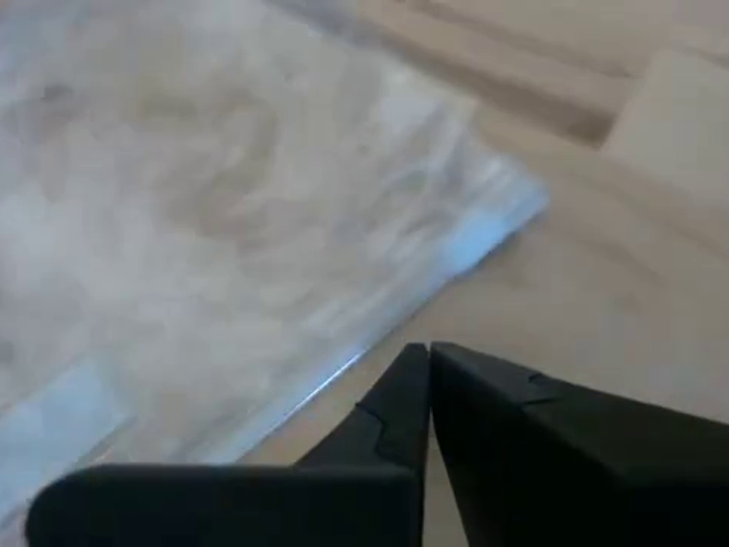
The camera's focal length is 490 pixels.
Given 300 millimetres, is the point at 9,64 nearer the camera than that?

Yes

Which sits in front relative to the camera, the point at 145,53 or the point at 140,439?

The point at 140,439

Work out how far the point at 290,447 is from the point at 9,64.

138 millimetres

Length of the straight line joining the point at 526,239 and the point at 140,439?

100 millimetres

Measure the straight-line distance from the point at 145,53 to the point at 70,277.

65 millimetres

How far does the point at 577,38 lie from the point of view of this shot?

120 millimetres

